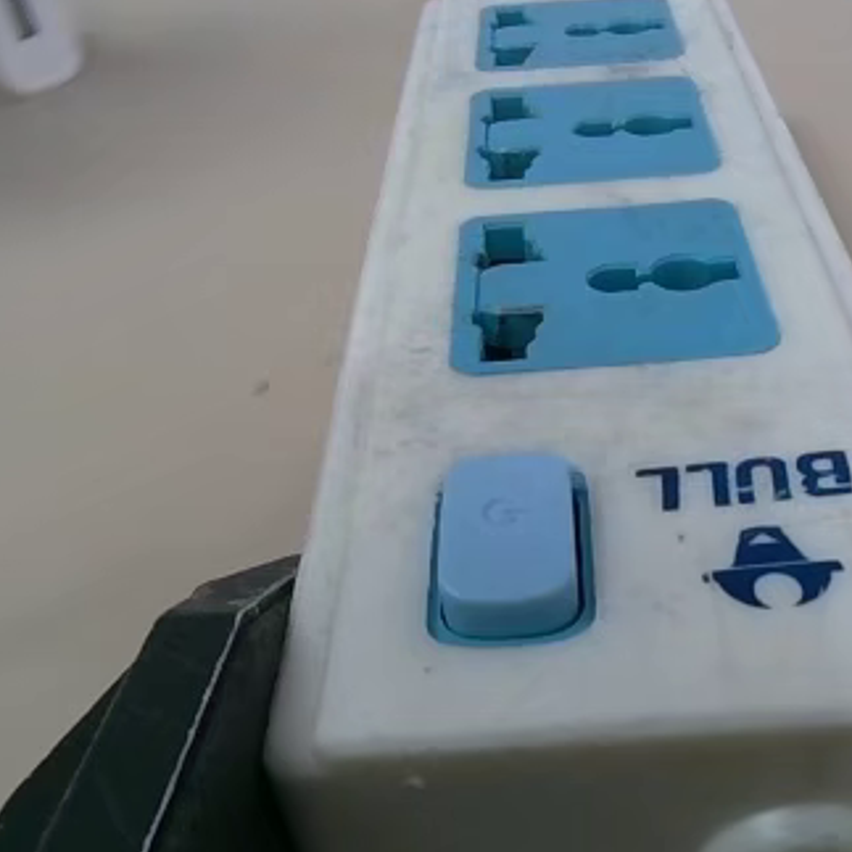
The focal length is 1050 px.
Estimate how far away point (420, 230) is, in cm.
12.8
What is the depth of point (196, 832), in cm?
6.2
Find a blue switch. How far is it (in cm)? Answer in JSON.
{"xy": [507, 557], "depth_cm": 7.9}
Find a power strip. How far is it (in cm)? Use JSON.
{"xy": [655, 626], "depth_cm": 7.7}
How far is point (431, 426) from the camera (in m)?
0.097
